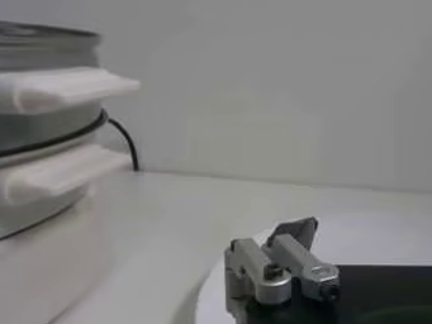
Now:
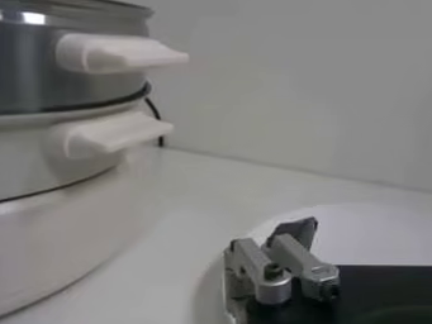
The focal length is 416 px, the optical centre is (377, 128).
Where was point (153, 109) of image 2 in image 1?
[123, 132]
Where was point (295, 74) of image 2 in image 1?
[267, 84]
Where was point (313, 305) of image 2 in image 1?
on the gripper
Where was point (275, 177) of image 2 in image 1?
[256, 192]
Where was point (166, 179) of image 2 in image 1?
[141, 205]
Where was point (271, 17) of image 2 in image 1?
[237, 28]
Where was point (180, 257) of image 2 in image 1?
[154, 290]
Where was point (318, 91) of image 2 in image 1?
[292, 100]
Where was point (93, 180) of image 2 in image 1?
[48, 222]
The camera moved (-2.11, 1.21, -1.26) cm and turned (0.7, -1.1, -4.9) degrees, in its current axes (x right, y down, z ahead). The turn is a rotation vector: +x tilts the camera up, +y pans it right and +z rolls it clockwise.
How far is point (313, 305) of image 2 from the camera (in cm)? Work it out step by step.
Same point in image 1: it moves with the camera, so can't triangulate
Estimated depth ≈ 13.7 cm
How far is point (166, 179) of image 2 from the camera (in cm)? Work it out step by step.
Same point in image 1: (141, 205)
Lens distortion: small
With the camera's turn undone = (141, 205) rotated by (-0.7, 1.1, 4.9) degrees = (145, 189)
Disparity in x = 145 - 166 = -21 px
Pixels from centre = 145 - 377 = -232 px
Depth = (focal length · move right - pixels from centre · move ahead) / disparity = (416 · (-2.11) - (-232) · (-1.26)) / (-21) = (-877.76 - 292.32) / (-21) = -1170.08 / (-21) = 55.7 cm
